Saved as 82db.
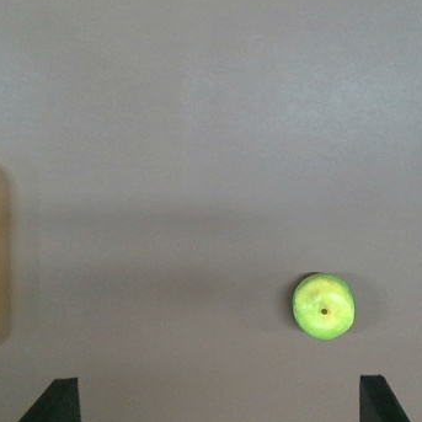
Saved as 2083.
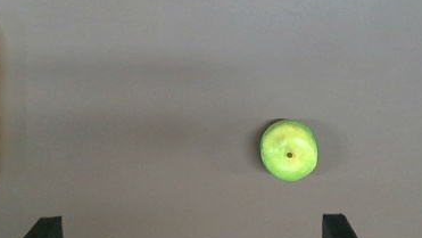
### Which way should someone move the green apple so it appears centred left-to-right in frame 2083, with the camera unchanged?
left

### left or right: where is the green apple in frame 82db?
right

